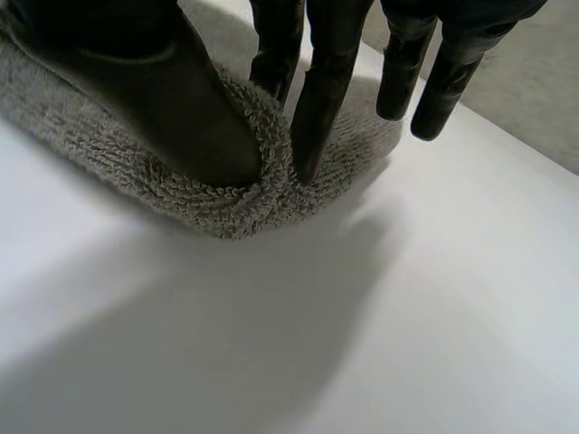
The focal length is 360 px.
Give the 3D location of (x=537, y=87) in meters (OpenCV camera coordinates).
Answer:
(0.395, -0.200, 0.555)

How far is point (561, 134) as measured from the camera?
556 millimetres

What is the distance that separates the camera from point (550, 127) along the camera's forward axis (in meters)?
0.561

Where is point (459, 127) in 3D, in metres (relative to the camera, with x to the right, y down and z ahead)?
(0.239, -0.119, 0.490)

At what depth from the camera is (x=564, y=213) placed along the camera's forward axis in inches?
17.60

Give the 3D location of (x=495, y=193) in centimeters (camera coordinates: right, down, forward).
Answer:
(24.0, -2.4, 40.6)

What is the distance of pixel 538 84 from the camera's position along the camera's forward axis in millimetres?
553

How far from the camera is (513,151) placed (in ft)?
1.681

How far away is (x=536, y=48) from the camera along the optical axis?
0.540 metres

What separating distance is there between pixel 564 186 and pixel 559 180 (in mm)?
13

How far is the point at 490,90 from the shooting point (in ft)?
1.938

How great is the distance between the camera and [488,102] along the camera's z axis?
0.598m

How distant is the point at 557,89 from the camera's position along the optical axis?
0.542 meters
